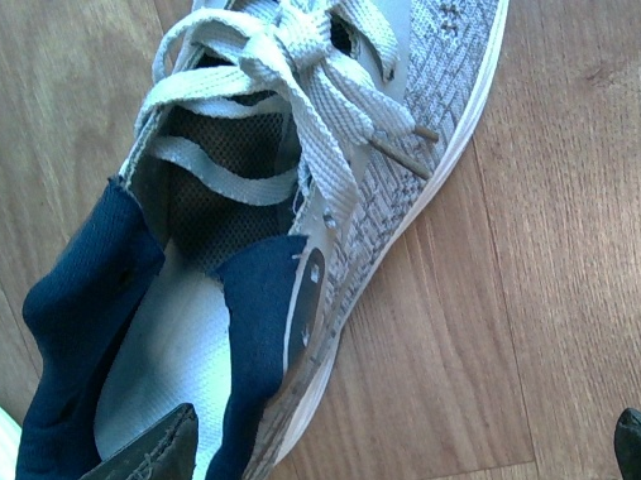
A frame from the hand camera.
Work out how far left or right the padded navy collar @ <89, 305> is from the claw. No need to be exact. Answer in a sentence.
Lining my fingers up with the padded navy collar @ <89, 305> takes a sideways move of 7 cm left.
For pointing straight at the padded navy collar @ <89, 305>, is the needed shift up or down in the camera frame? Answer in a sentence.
To point straight at the padded navy collar @ <89, 305>, the robot's hand shifts in its camera picture up.
